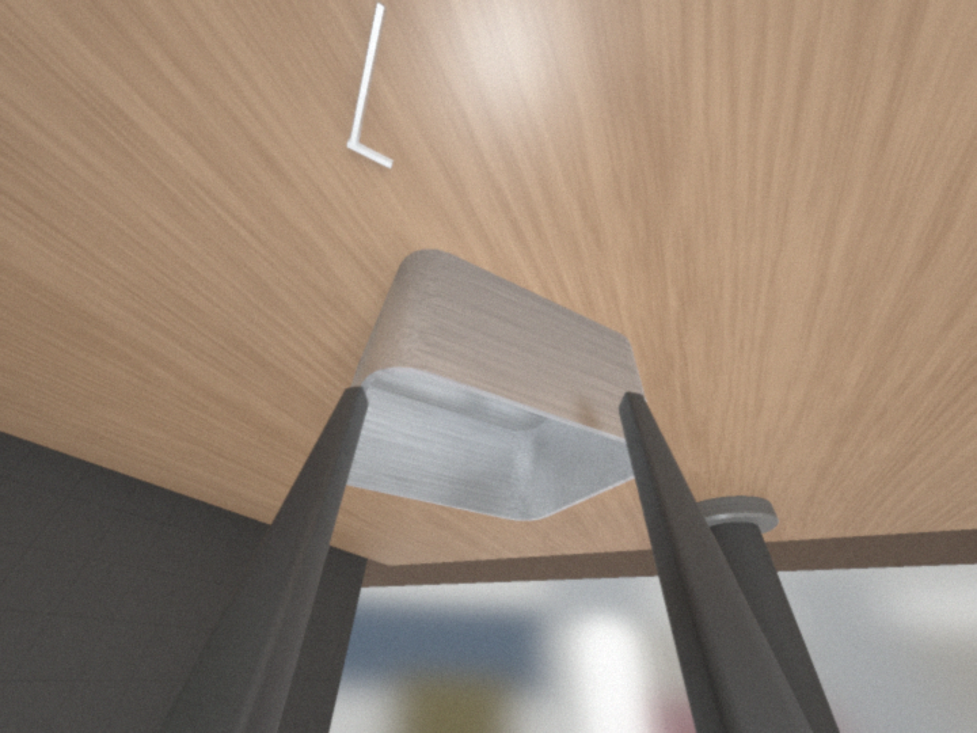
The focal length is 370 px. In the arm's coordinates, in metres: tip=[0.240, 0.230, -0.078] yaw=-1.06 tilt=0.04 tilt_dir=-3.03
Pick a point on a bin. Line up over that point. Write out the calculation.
Bin: at (501, 361)
Going straight down, the gripper lands at: (493, 396)
Error right in the picture ~ 0.003 m
Error up in the picture ~ -0.001 m
Picture right, in the arm's axes = (cos(yaw), sin(yaw)) = (cos(-1.06), sin(-1.06)) = (0.489, -0.872)
Picture up, in the arm's axes = (-sin(yaw), cos(yaw)) = (0.872, 0.489)
Move = error right * picture right + error up * picture up = 0.003 * (0.489, -0.872) + (-0.001) * (0.872, 0.489) = (0.001, -0.003) m
Goal = tip + move = (0.240, 0.230) + (0.001, -0.003) = (0.241, 0.227) m
Distance to move = sqrt(0.001**2 + (-0.003)**2) = 0.003 m
Lined up to begin with (within 0.02 m)? 0.003 < 0.02, so yes
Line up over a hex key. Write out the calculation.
Hex key: at (365, 86)
Going straight down, the gripper lands at: (493, 396)
Error right in the picture ~ -0.043 m
Error up in the picture ~ 0.076 m
Picture right, in the arm's axes = (cos(yaw), sin(yaw)) = (cos(-1.06), sin(-1.06)) = (0.489, -0.872)
Picture up, in the arm's axes = (-sin(yaw), cos(yaw)) = (0.872, 0.489)
Move = error right * picture right + error up * picture up = -0.043 * (0.489, -0.872) + 0.076 * (0.872, 0.489) = (0.045, 0.075) m
Goal = tip + move = (0.240, 0.230) + (0.045, 0.075) = (0.285, 0.305) m
Distance to move = sqrt(0.045**2 + 0.075**2) = 0.087 m
Lined up to begin with (within 0.02 m)? 0.087 >= 0.02, so no
